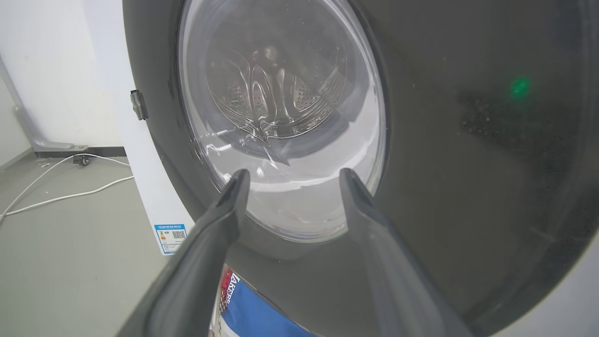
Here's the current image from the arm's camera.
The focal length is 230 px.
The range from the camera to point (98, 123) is 95.4 centimeters.
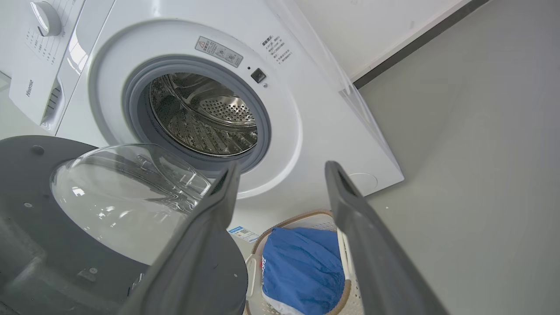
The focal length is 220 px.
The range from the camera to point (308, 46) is 39.3 centimeters.
